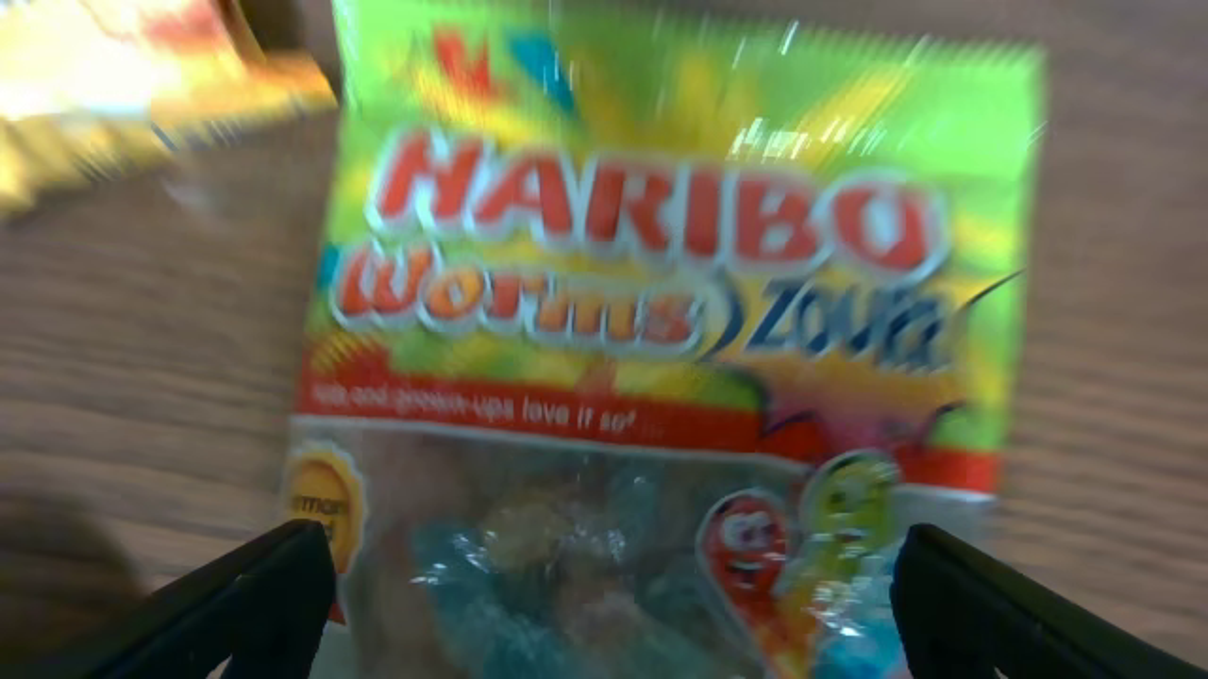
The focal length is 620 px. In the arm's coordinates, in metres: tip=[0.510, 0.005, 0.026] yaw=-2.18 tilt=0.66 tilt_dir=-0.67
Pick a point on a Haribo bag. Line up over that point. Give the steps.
Haribo bag: pixel (665, 317)
Where the gripper would land: (600, 551)
Gap right in the image ~ 0.011 m
Gap up in the image ~ 0.039 m
Image right, in the arm's axes = (cos(yaw), sin(yaw)) = (cos(-2.18), sin(-2.18)) = (-0.572, -0.820)
Image up, in the arm's axes = (-sin(yaw), cos(yaw)) = (0.820, -0.572)
Move = gap right * image right + gap up * image up = 0.011 * (-0.572, -0.820) + 0.039 * (0.820, -0.572) = (0.026, -0.031) m
Goal = tip + move = (0.510, 0.005) + (0.026, -0.031) = (0.536, -0.026) m
Distance to move = sqrt(0.026**2 + (-0.031)**2) = 0.040 m
Lined up before moving (within 0.02 m)? 0.040 >= 0.02, so no
